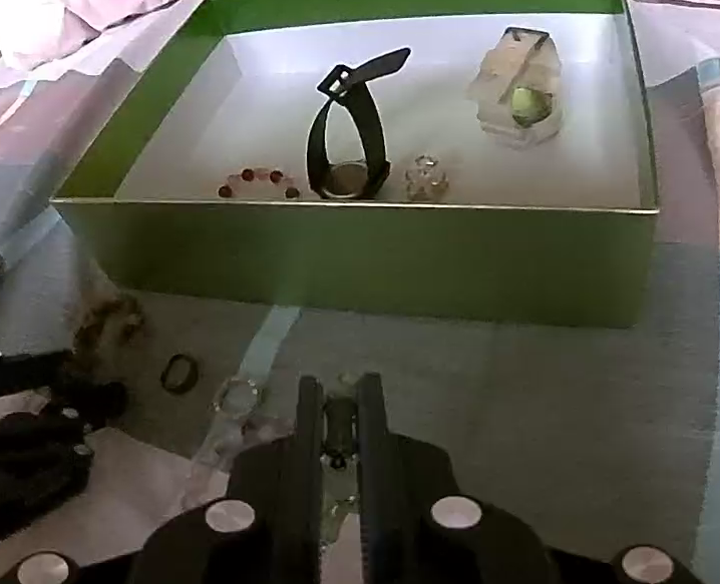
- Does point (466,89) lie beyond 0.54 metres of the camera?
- no
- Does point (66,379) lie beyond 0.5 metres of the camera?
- no
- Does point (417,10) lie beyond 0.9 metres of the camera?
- no
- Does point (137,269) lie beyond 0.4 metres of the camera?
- no
